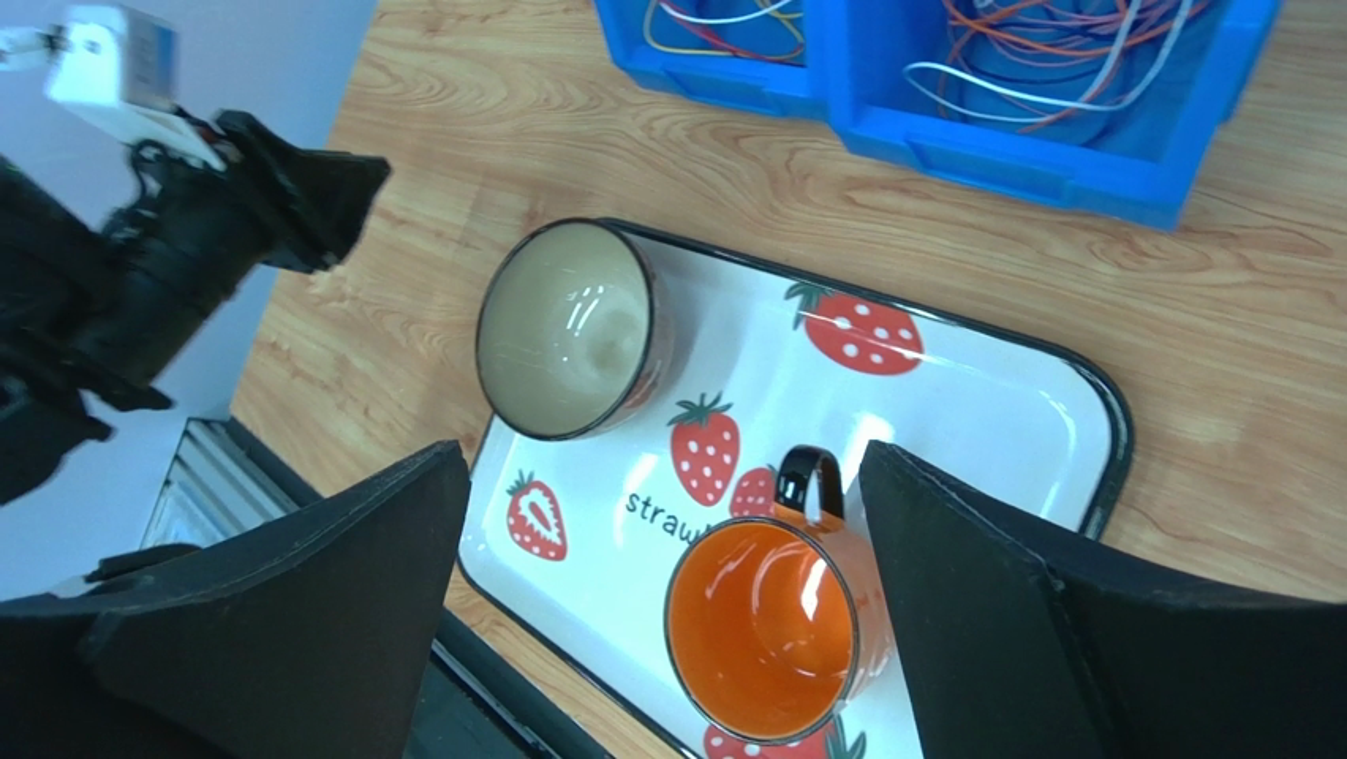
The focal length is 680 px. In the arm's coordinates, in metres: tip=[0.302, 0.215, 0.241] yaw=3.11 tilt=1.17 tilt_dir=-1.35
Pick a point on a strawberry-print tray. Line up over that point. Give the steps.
Strawberry-print tray: pixel (826, 364)
Going straight down, the gripper lands at: (902, 495)
Gap right in the image ≈ -0.034 m
Gap up in the image ≈ 0.072 m
Image right, in the arm's axes = (cos(yaw), sin(yaw)) = (cos(3.11), sin(3.11)) = (-1.000, 0.032)
Image up, in the arm's axes = (-sin(yaw), cos(yaw)) = (-0.032, -1.000)
Move = gap right · image right + gap up · image up = -0.034 · (-1.000, 0.032) + 0.072 · (-0.032, -1.000) = (0.032, -0.073) m
Goal = tip + move = (0.302, 0.215) + (0.032, -0.073) = (0.334, 0.142) m
Length of the move = √(0.032² + (-0.073)²) = 0.080 m
Lined up before the move (within 0.02 m)? 0.080 ≥ 0.02, so no
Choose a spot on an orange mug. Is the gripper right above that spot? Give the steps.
Orange mug: pixel (778, 633)
Going straight down, the gripper lands at: (902, 495)
Gap right in the image ≈ -0.063 m
Gap up in the image ≈ -0.068 m
Image right, in the arm's axes = (cos(yaw), sin(yaw)) = (cos(3.11), sin(3.11)) = (-1.000, 0.032)
Image up, in the arm's axes = (-sin(yaw), cos(yaw)) = (-0.032, -1.000)
Move = gap right · image right + gap up · image up = -0.063 · (-1.000, 0.032) + (-0.068) · (-0.032, -1.000) = (0.065, 0.066) m
Goal = tip + move = (0.302, 0.215) + (0.065, 0.066) = (0.367, 0.281) m
Length of the move = √(0.065² + 0.066²) = 0.093 m
Lined up (within 0.02 m)? 0.093 ≥ 0.02, so no
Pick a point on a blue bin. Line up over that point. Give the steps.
Blue bin: pixel (735, 83)
Going straight down, the gripper lands at: (902, 495)
Gap right in the image ≈ -0.059 m
Gap up in the image ≈ 0.224 m
Image right, in the arm's axes = (cos(yaw), sin(yaw)) = (cos(3.11), sin(3.11)) = (-1.000, 0.032)
Image up, in the arm's axes = (-sin(yaw), cos(yaw)) = (-0.032, -1.000)
Move = gap right · image right + gap up · image up = -0.059 · (-1.000, 0.032) + 0.224 · (-0.032, -1.000) = (0.052, -0.226) m
Goal = tip + move = (0.302, 0.215) + (0.052, -0.226) = (0.354, -0.011) m
Length of the move = √(0.052² + (-0.226)²) = 0.232 m
Lined up before the move (within 0.02 m)? 0.232 ≥ 0.02, so no
